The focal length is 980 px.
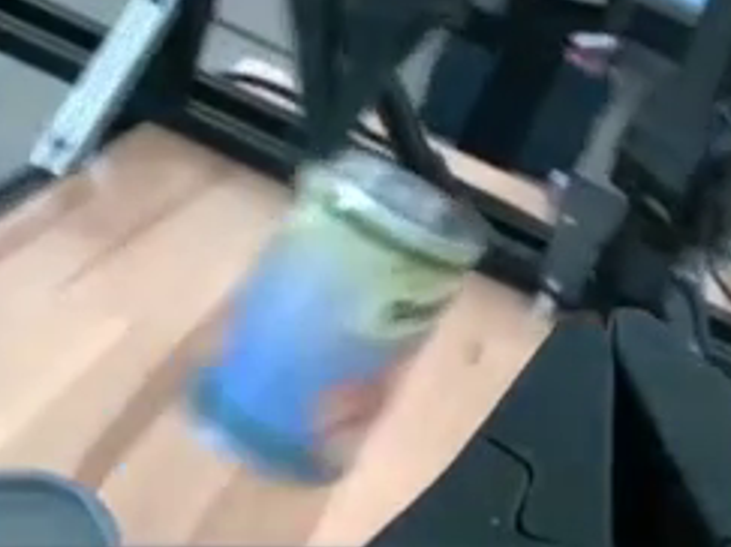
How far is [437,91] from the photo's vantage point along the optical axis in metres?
1.188

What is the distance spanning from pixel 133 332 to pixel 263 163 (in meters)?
0.212

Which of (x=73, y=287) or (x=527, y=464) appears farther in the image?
(x=73, y=287)

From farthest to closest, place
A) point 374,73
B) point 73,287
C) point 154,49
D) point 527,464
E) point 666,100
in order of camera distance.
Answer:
1. point 154,49
2. point 666,100
3. point 73,287
4. point 374,73
5. point 527,464

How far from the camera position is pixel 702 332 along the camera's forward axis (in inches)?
26.53

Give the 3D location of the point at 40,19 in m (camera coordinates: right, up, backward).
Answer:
(-0.240, 0.192, -0.752)

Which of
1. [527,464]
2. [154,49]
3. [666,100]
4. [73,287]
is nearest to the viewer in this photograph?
[527,464]

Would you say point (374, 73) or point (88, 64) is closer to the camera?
point (374, 73)

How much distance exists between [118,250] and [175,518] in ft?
0.639

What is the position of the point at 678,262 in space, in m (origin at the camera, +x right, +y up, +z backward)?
(0.218, 0.007, -0.660)

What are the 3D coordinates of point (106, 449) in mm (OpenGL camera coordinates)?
(-113, -78, -462)

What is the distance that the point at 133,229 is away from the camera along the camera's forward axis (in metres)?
0.606

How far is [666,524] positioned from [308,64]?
281 mm

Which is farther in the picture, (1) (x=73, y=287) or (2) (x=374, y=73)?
(1) (x=73, y=287)

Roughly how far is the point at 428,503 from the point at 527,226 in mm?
694

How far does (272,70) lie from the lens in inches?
32.45

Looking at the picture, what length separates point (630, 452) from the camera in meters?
0.083

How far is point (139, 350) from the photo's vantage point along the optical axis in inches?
20.57

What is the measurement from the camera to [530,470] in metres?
0.068

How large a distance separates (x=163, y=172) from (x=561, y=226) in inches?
11.56

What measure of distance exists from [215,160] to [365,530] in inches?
12.90

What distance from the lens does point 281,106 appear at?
0.761 meters

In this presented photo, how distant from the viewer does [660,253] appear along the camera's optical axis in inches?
25.92
